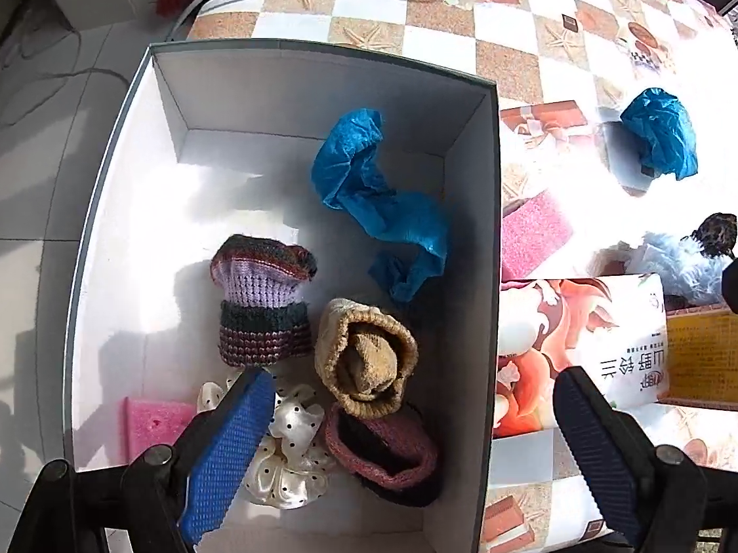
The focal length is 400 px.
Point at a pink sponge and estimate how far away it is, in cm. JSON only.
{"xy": [158, 422], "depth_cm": 18.7}
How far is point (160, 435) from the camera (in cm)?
18.5
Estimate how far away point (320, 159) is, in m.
0.22
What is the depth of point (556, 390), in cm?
10.8
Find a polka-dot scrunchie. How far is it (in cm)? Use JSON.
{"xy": [291, 446], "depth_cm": 19.9}
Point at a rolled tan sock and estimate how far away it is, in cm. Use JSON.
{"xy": [368, 357], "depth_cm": 18.2}
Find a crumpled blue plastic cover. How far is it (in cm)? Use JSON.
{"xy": [376, 197], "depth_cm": 25.5}
